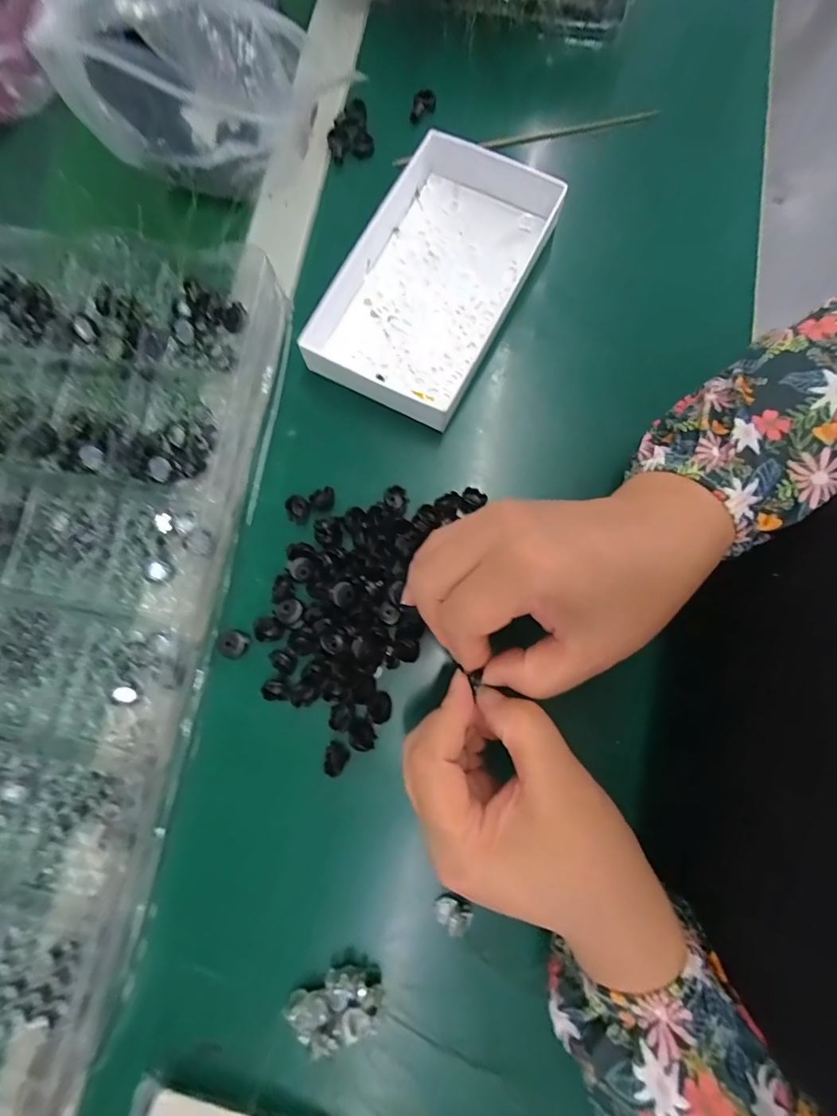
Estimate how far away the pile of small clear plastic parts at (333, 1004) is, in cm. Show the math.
Endpoints: (289, 1026), (381, 971)
True size ≈ 5.3 cm
Size in pixels = √((381 − 289)² + (1026 − 971)²) = 107 px
Focal length ≈ 460 px
Distance from the camera = focal length × true size / size in pixels = 460 × 5.3 / 107 = 22.8 cm
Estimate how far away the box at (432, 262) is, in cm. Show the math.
Endpoints: (495, 152), (362, 395)
True size ≈ 17.8 cm
Size in pixels = √((495 − 362)² + (395 − 152)²) = 277 px
Distance from the camera = focal length × true size / size in pixels = 460 × 17.8 / 277 = 29.6 cm
